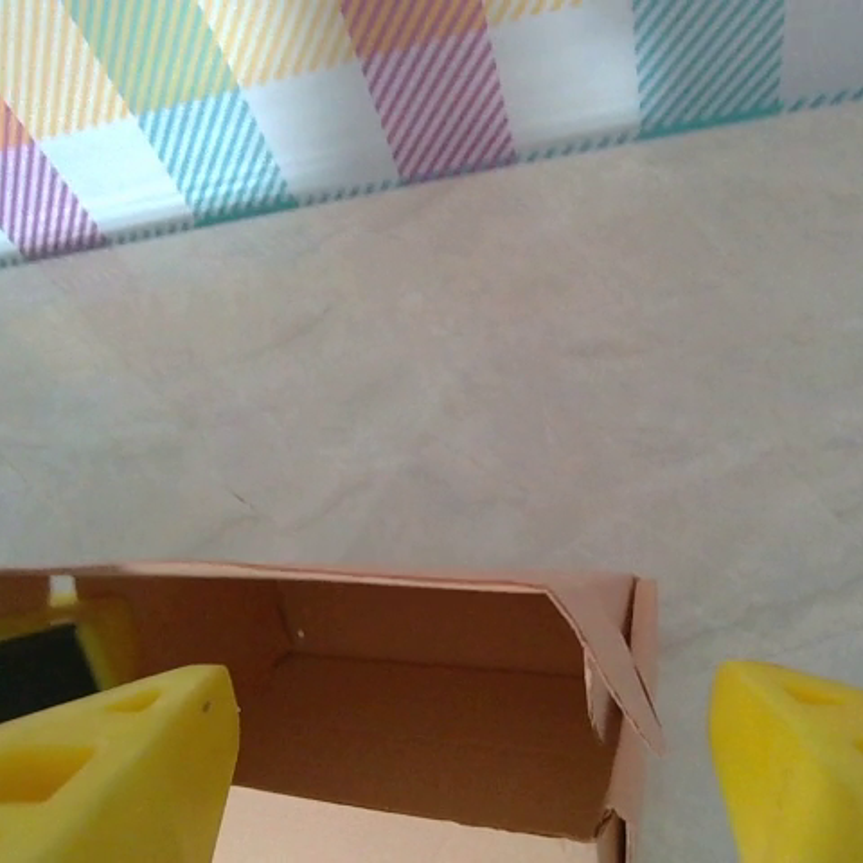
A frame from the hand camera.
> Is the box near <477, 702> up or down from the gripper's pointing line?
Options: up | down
down
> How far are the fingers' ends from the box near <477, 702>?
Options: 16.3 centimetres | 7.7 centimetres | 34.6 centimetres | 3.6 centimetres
16.3 centimetres
